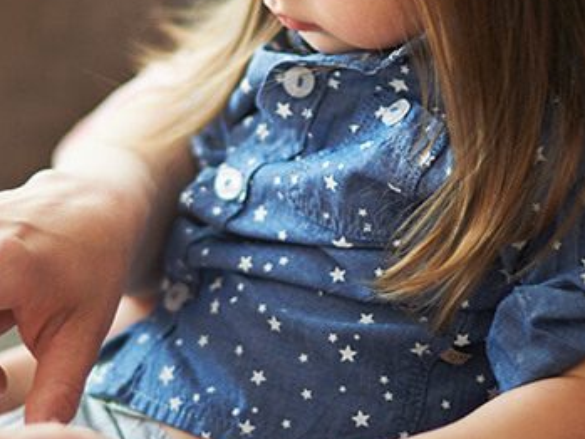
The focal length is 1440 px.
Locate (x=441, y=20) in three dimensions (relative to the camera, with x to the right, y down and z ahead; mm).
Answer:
(79, -105, 763)

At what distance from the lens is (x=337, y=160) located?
2.72 ft

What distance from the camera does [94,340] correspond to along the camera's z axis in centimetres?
80

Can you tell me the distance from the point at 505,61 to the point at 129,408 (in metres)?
0.32

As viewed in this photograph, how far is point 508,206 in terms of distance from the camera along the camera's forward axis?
74 centimetres

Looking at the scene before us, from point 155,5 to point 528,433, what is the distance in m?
0.89

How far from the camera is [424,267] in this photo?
76cm

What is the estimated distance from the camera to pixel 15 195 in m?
0.83

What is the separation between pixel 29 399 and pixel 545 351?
0.27m

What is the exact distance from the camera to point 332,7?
0.79 meters

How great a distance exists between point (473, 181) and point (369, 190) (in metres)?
0.08

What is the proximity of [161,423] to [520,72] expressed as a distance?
30cm

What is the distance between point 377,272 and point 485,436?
0.15 metres

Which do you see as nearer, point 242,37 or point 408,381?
point 408,381

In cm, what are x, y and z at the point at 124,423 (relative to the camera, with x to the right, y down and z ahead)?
(-10, 13, 90)

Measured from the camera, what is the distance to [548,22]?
2.49ft

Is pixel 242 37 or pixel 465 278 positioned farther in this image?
pixel 242 37

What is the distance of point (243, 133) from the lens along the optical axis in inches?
36.4

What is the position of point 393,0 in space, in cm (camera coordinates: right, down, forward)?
(5, -12, 78)

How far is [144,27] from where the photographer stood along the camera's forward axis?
1.47m
